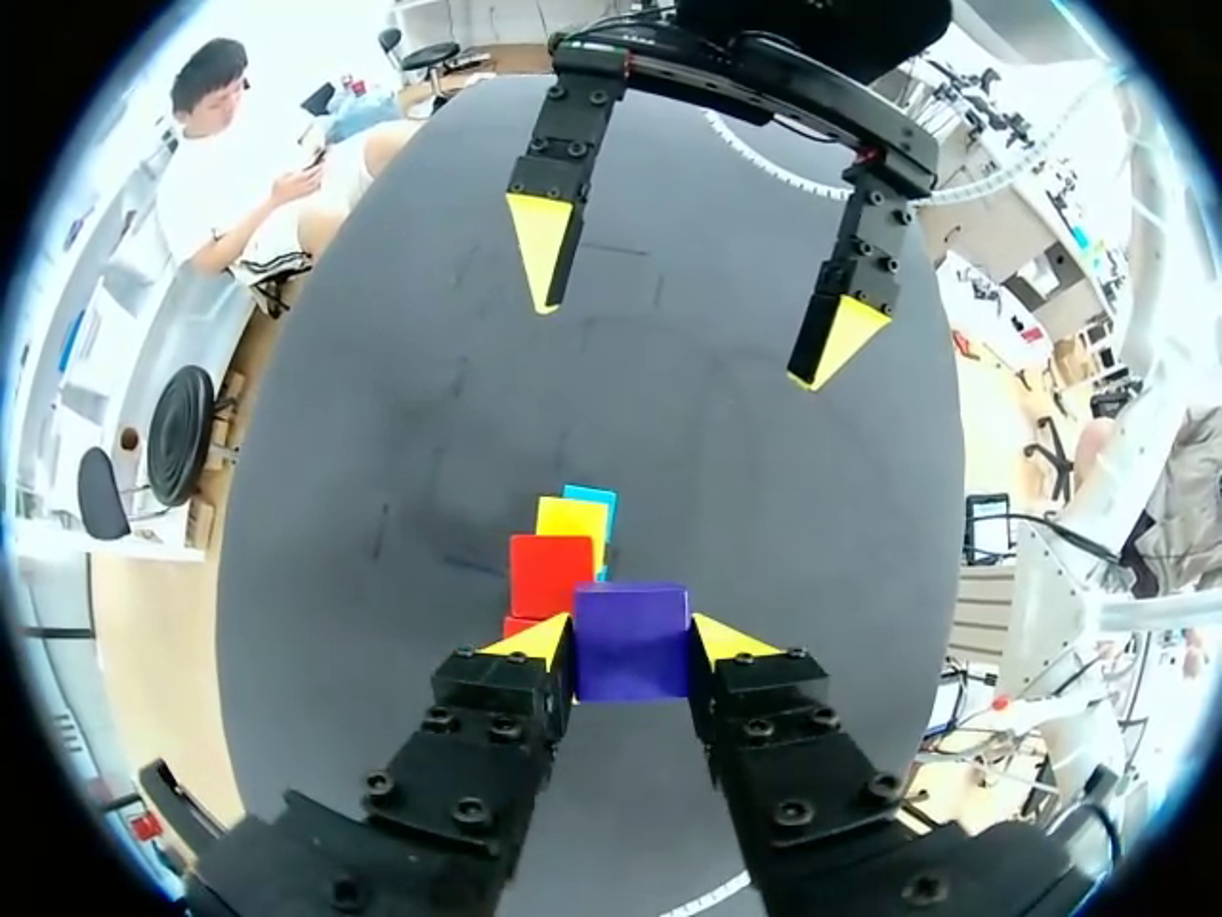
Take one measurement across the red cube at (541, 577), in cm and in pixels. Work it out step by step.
True span ≈ 3.1 cm
Opposite edges: (510, 577), (594, 577)
Span in pixels = 594 - 510 = 84 px
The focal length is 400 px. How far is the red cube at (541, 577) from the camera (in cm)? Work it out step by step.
Distance = focal length × true span / span in pixels = 400 × 3.1 / 84 = 14.8 cm
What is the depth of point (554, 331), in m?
0.285
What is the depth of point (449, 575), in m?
0.244
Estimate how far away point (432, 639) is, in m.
0.233
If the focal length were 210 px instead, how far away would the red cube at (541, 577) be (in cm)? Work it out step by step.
Distance = focal length × true span / span in pixels = 210 × 3.1 / 84 = 7.8 cm
